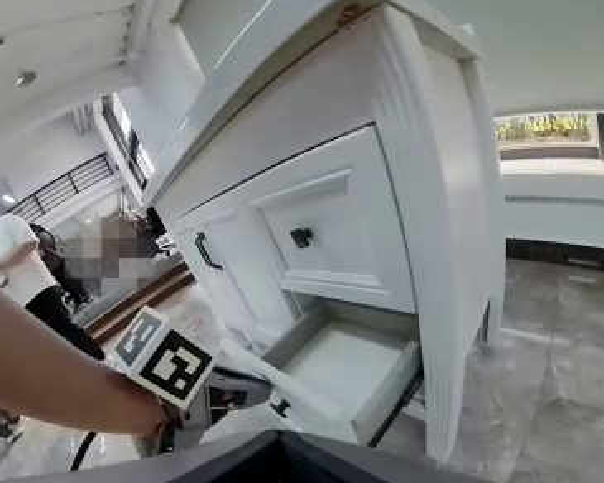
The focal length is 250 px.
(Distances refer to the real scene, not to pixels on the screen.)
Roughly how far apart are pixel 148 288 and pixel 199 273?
231.7 cm

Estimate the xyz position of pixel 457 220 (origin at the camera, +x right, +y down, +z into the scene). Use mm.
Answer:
(164, -28, 251)

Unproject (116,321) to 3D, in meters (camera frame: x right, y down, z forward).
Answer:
(-2.058, 0.781, 2.256)

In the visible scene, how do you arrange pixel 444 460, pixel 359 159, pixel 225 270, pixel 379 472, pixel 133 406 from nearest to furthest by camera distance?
pixel 379 472 < pixel 133 406 < pixel 359 159 < pixel 444 460 < pixel 225 270

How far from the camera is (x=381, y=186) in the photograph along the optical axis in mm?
263

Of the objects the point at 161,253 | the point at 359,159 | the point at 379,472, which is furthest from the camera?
the point at 161,253

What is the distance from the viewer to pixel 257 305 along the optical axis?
690 millimetres

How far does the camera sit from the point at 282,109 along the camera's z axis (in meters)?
0.308

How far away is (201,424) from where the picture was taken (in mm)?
193

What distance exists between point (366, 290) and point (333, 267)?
0.064 metres

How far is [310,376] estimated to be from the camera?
1.429ft

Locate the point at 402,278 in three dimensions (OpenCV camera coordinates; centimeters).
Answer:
(12.3, 4.1, 29.3)

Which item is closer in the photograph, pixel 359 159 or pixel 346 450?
pixel 346 450

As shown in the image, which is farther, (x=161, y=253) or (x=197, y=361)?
(x=161, y=253)

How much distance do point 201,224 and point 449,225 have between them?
24.10 inches

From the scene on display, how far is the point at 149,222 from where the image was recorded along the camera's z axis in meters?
3.667

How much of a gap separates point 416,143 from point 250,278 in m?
0.496

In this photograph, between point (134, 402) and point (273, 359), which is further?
point (273, 359)

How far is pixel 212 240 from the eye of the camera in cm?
68.2

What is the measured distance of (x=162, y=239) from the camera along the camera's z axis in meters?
3.815

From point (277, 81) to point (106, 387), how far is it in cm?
37.3

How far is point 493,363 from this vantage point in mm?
590

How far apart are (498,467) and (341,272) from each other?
57.7 centimetres
